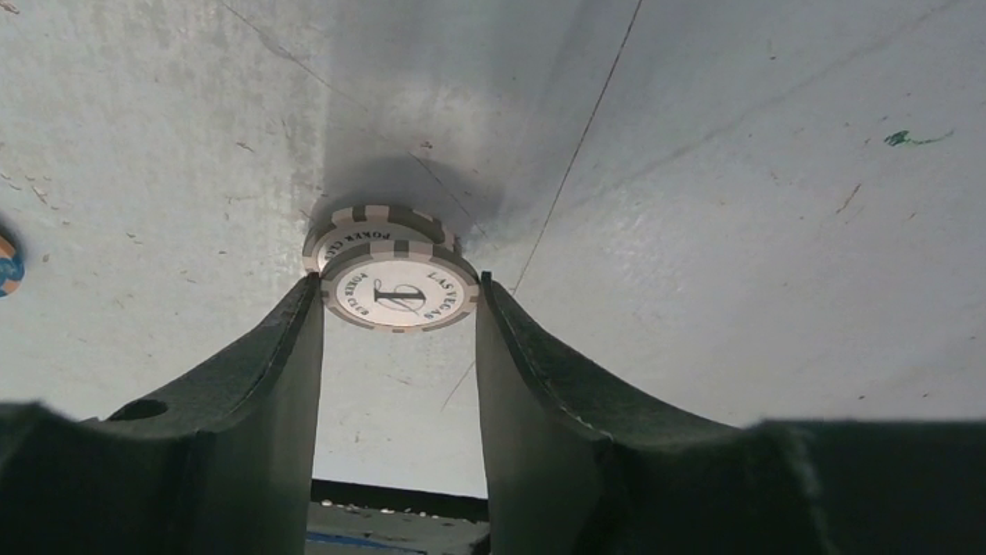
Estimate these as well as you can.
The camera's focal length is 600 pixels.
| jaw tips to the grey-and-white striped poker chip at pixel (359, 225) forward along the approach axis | 0.4 in |
